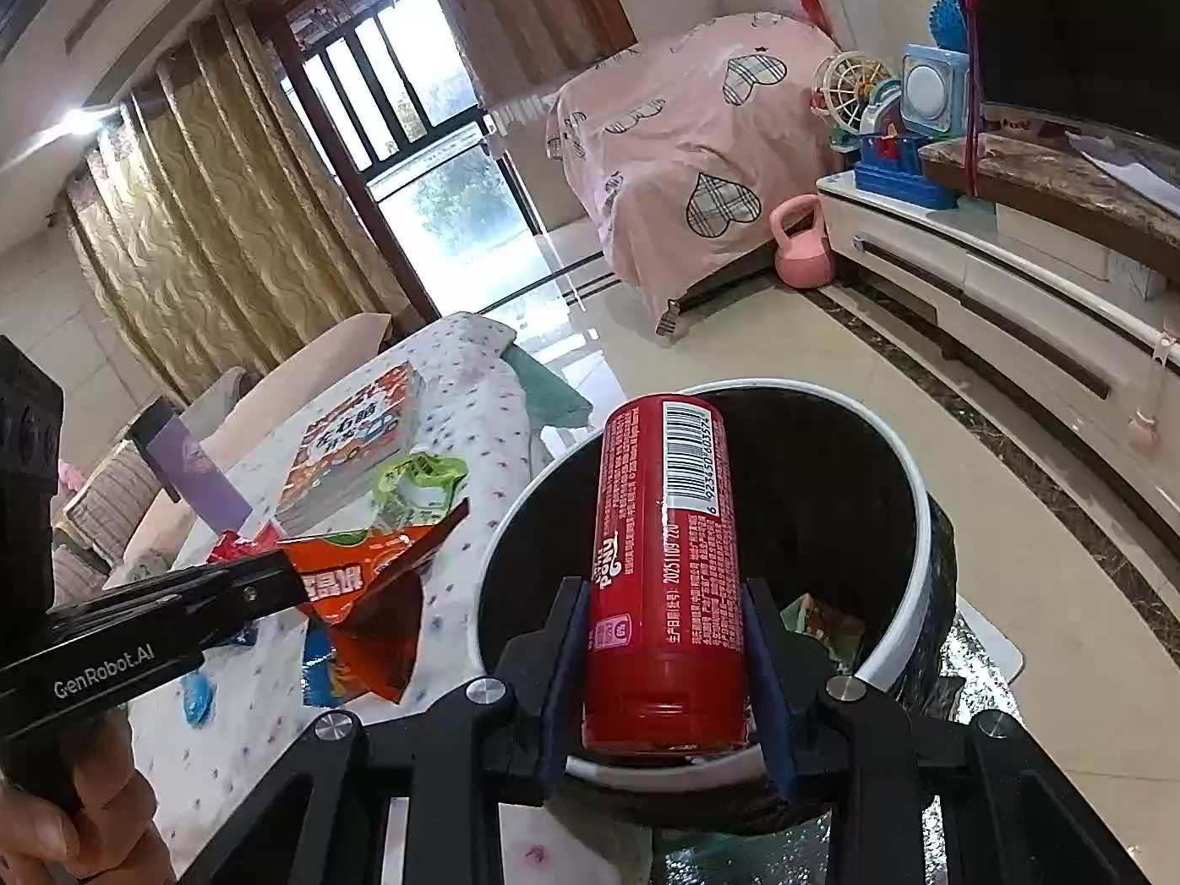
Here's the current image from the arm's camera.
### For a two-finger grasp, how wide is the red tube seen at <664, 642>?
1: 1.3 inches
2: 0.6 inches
1: 1.3 inches

